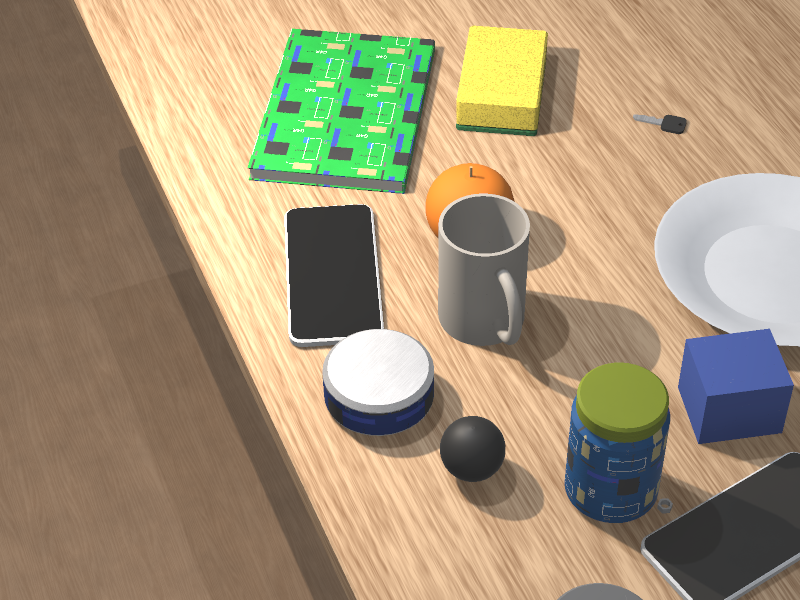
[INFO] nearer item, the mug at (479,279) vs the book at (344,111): The mug.
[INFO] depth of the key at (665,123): 1.47 m.
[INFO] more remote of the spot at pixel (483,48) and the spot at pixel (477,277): The spot at pixel (483,48).
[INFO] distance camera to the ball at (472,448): 1.17 m.
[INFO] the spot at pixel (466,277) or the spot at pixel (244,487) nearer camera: The spot at pixel (466,277).
